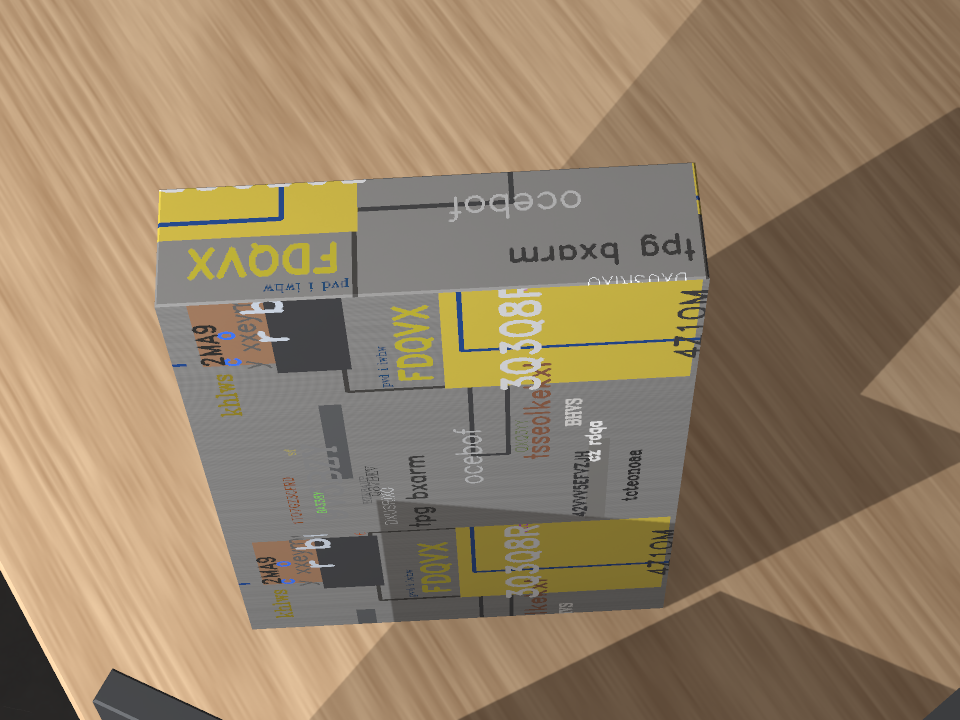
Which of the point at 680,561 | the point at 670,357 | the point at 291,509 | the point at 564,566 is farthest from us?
the point at 680,561

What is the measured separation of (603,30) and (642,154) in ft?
0.292

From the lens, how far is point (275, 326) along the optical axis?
72.9 cm

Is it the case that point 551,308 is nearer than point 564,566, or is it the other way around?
point 551,308

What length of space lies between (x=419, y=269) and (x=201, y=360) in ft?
0.302

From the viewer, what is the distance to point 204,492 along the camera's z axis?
1.004 meters

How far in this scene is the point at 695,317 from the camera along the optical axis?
738 mm

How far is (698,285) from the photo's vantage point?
0.719m

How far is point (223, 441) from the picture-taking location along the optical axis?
2.632 feet

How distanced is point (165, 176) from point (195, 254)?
0.389m

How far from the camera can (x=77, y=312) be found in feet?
3.475

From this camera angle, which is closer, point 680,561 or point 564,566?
point 564,566

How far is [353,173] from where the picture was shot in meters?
1.100

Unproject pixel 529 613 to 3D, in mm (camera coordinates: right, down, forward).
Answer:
(24, 121, 965)

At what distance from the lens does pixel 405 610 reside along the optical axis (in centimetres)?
95.5

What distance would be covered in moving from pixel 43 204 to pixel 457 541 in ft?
1.132

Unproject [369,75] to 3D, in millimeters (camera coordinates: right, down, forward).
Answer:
(-62, -160, 1134)
